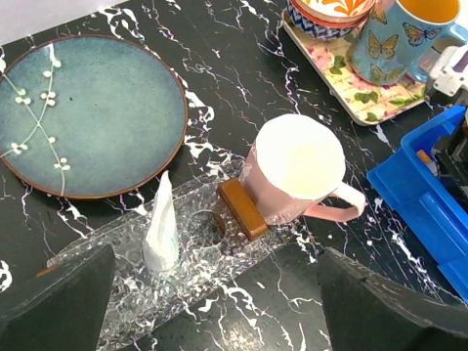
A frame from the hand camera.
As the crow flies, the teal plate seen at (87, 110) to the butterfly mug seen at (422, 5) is 0.431 m.
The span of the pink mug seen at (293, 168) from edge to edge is 0.091 m.
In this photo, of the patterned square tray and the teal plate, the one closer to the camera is the teal plate.
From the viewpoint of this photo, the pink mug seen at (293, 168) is 0.329 m away.
